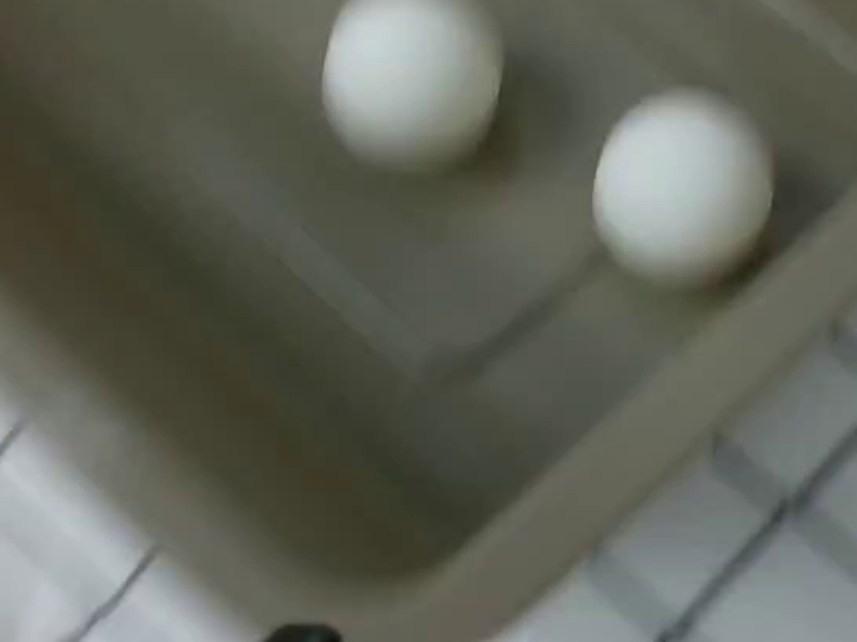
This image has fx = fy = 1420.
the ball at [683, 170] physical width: 38 millimeters
